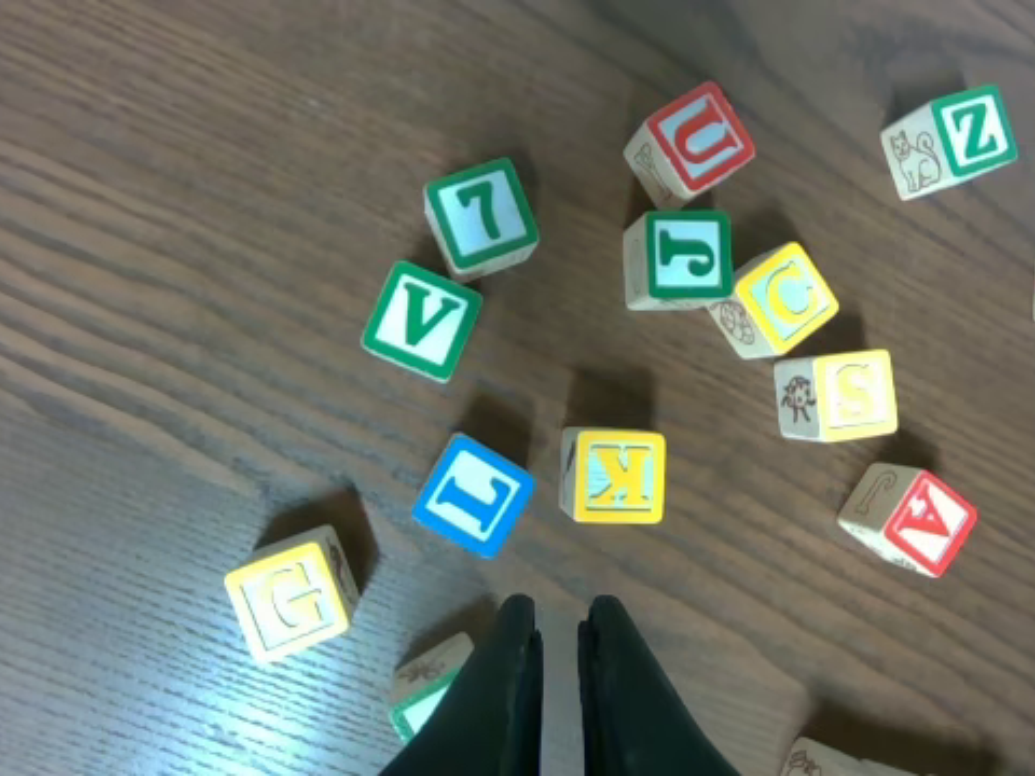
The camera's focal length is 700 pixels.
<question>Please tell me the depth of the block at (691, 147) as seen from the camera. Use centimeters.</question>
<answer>The camera is 23.6 cm from the block at (691, 147).</answer>
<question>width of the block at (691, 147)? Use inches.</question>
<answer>About 1.5 in across.</answer>
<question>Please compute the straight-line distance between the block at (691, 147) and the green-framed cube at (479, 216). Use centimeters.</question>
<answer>Around 7.6 cm, point to point.</answer>
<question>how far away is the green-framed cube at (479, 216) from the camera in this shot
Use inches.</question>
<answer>Looks like 8.8 in.</answer>
